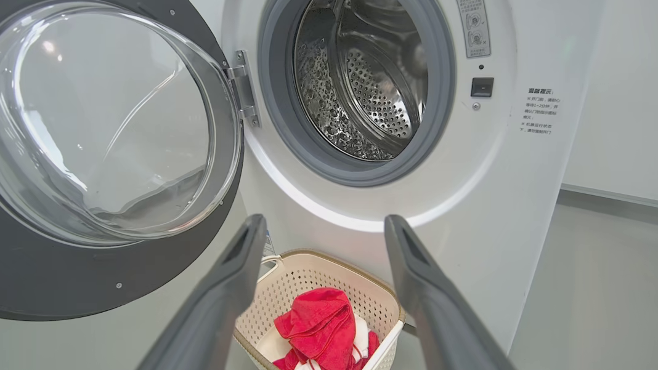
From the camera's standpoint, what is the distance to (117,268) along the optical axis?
1.237 feet

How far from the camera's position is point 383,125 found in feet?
1.74

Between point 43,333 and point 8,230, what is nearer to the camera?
point 8,230

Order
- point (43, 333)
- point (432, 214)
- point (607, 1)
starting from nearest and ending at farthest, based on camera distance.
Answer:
point (607, 1), point (432, 214), point (43, 333)

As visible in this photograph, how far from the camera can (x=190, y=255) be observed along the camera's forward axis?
0.48m

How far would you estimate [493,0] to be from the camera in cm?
33.0

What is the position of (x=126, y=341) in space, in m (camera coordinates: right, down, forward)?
(-0.479, 0.368, 0.636)

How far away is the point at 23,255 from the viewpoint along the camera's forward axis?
29.1cm

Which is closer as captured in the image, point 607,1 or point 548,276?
point 607,1

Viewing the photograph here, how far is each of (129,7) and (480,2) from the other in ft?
1.50

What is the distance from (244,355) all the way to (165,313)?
27.1cm

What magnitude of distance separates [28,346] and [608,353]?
1290 millimetres

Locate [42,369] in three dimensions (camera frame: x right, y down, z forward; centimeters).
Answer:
(-66.5, 42.4, 58.9)

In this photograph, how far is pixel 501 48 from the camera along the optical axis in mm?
344

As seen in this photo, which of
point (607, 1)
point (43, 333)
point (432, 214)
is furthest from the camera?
point (43, 333)

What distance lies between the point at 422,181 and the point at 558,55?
8.42 inches

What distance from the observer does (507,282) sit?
1.398 feet

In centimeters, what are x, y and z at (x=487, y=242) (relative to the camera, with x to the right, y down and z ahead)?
(22.0, 8.0, 42.2)

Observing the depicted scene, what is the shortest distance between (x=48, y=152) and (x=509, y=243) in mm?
562

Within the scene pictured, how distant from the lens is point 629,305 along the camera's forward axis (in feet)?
1.98

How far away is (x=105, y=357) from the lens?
0.61 meters

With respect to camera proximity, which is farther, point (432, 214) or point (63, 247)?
point (432, 214)

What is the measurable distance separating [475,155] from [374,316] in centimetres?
35.0
